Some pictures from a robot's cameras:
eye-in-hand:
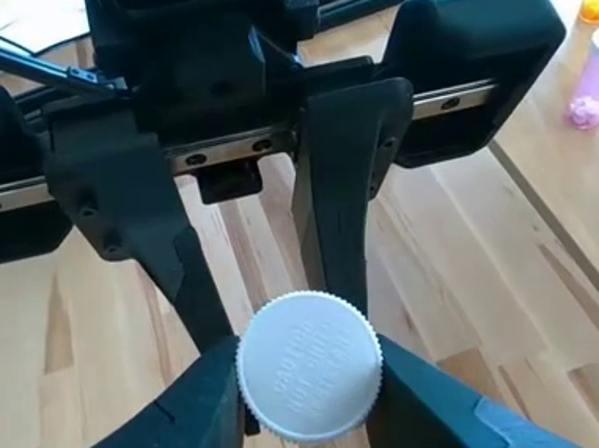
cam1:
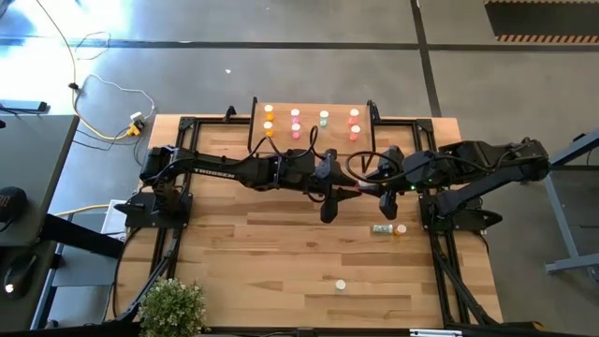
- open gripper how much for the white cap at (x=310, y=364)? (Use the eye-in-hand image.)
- Probably around 2.5 centimeters.
